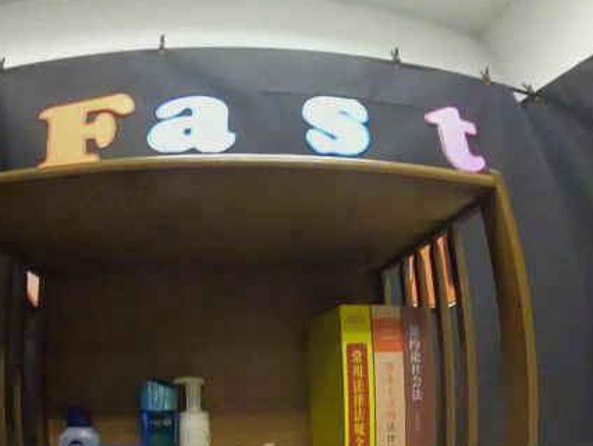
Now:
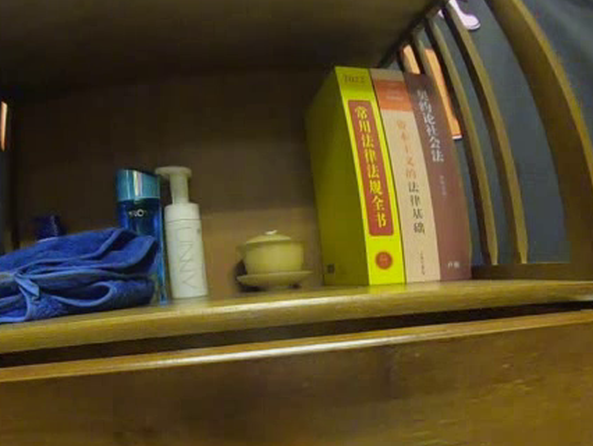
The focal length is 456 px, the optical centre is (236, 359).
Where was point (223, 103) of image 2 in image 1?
[237, 305]
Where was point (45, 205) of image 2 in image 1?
[73, 386]
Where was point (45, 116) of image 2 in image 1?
[76, 294]
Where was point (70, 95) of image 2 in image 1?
[99, 277]
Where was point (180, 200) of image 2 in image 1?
[193, 408]
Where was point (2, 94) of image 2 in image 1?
[36, 269]
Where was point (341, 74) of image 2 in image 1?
[345, 313]
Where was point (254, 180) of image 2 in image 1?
[257, 379]
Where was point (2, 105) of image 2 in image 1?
[30, 275]
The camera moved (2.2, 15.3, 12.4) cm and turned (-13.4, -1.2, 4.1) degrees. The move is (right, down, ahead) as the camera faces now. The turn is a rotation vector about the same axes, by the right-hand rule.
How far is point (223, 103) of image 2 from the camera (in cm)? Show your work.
Match in image 1: (237, 305)
Lens distortion: too large to triangulate
Depth by eye ≈ 55.0 cm
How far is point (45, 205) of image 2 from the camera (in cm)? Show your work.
Match in image 1: (73, 386)
Lens distortion: too large to triangulate
Depth by eye ≈ 57.0 cm
